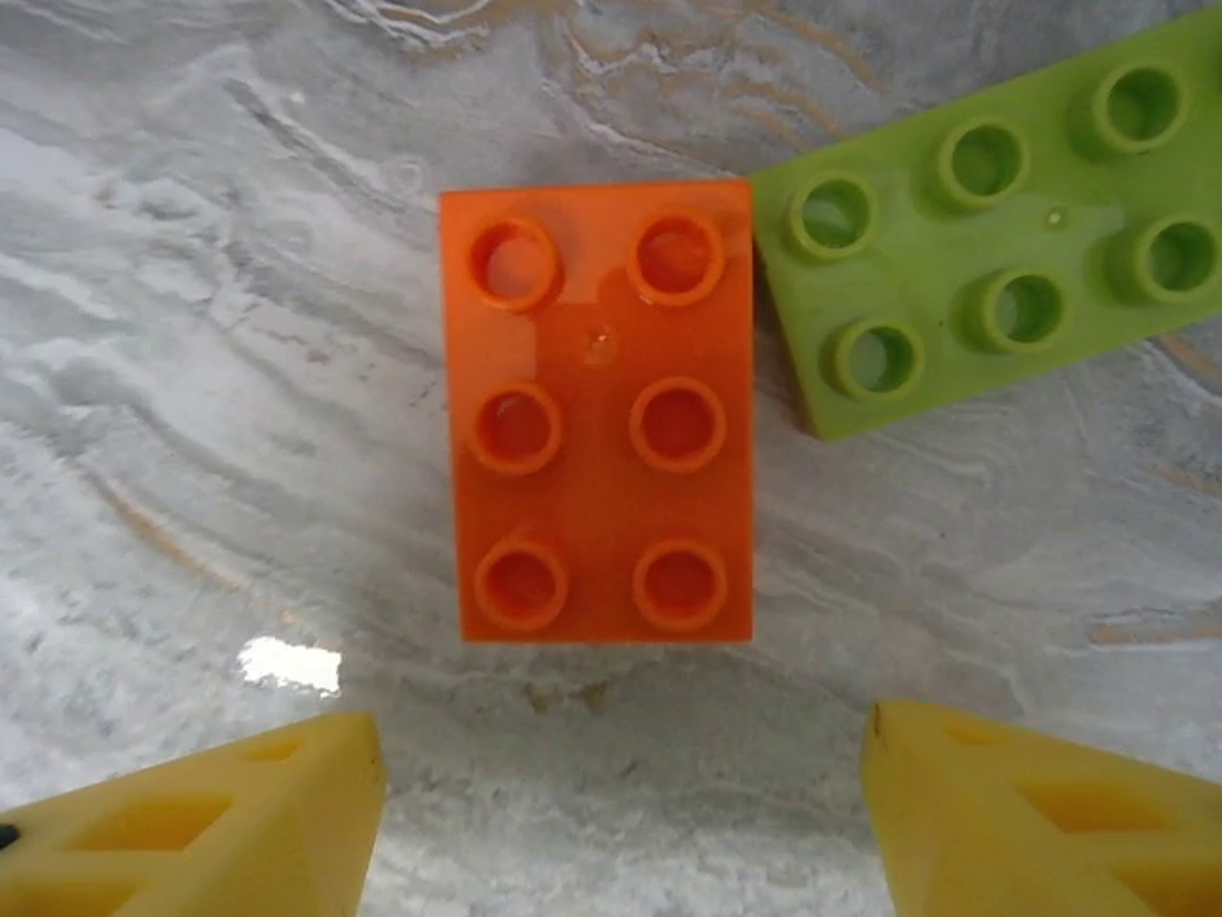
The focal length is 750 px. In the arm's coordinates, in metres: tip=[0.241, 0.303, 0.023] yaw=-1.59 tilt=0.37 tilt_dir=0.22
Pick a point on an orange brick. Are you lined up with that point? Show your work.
Orange brick: pixel (594, 404)
Where the gripper would land: (626, 716)
Offset right in the picture ≈ -0.001 m
Offset up in the picture ≈ 0.043 m
Picture right, in the arm's axes = (cos(yaw), sin(yaw)) = (cos(-1.59), sin(-1.59)) = (-0.019, -1.000)
Picture up, in the arm's axes = (-sin(yaw), cos(yaw)) = (1.000, -0.019)
Move = offset right × picture right + offset up × picture up = -0.001 × (-0.019, -1.000) + 0.043 × (1.000, -0.019) = (0.043, 0.000) m
Goal = tip + move = (0.241, 0.303) + (0.043, 0.000) = (0.284, 0.303) m
Distance to move = √(0.043² + 0.000²) = 0.043 m
Lined up (within 0.02 m)? 0.043 ≥ 0.02, so no
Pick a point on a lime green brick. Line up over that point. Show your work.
Lime green brick: pixel (995, 220)
Where the gripper would land: (626, 716)
Offset right in the picture ≈ 0.042 m
Offset up in the picture ≈ 0.062 m
Picture right, in the arm's axes = (cos(yaw), sin(yaw)) = (cos(-1.59), sin(-1.59)) = (-0.019, -1.000)
Picture up, in the arm's axes = (-sin(yaw), cos(yaw)) = (1.000, -0.019)
Move = offset right × picture right + offset up × picture up = 0.042 × (-0.019, -1.000) + 0.062 × (1.000, -0.019) = (0.061, -0.043) m
Goal = tip + move = (0.241, 0.303) + (0.061, -0.043) = (0.302, 0.260) m
Distance to move = √(0.061² + (-0.043)²) = 0.075 m
Lined up before the move (within 0.02 m)? 0.075 ≥ 0.02, so no
